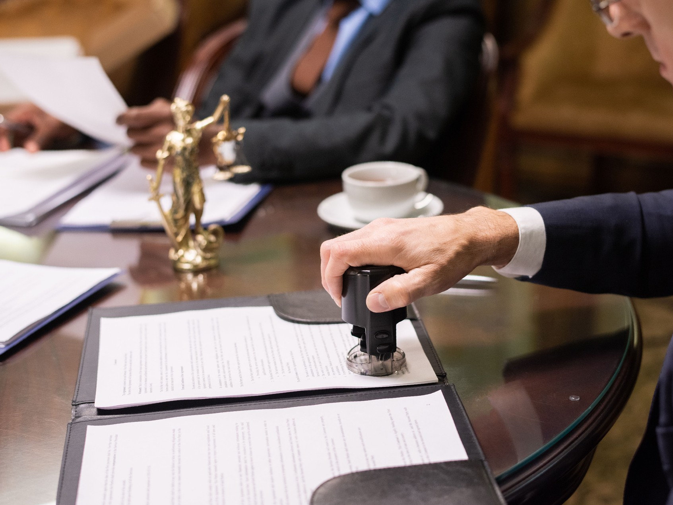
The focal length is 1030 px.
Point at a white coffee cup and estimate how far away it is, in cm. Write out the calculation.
Pixel: (383, 188)
Opposite edges: (345, 193), (428, 181)
Size in the image = √((428 − 345)² + (193 − 181)²) = 84 px
Real size ≈ 9.8 cm
Depth = focal length × real size / size in the image = 1030 × 9.8 / 84 = 120.2 cm
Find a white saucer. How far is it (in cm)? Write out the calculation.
Pixel: (349, 221)
Opposite edges: (318, 214), (442, 207)
Size in the image = √((442 − 318)² + (214 − 207)²) = 124 px
Real size ≈ 15.0 cm
Depth = focal length × real size / size in the image = 1030 × 15.0 / 124 = 124.6 cm
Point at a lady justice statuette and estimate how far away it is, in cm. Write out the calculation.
Pixel: (191, 184)
Opposite edges: (185, 271), (223, 95)
Size in the image = √((223 − 185)² + (271 − 95)²) = 180 px
Real size ≈ 19.3 cm
Depth = focal length × real size / size in the image = 1030 × 19.3 / 180 = 110.4 cm
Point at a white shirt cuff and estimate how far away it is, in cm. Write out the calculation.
Pixel: (526, 243)
Opposite edges: (522, 274), (531, 207)
Size in the image = √((531 − 522)² + (274 − 207)²) = 68 px
Real size ≈ 6.7 cm
Depth = focal length × real size / size in the image = 1030 × 6.7 / 68 = 101.5 cm
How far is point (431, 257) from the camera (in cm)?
92.2
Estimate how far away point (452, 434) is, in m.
0.825
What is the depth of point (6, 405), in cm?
88.2
